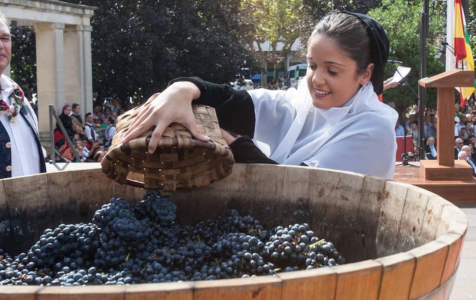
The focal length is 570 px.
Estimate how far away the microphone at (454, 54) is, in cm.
761.7
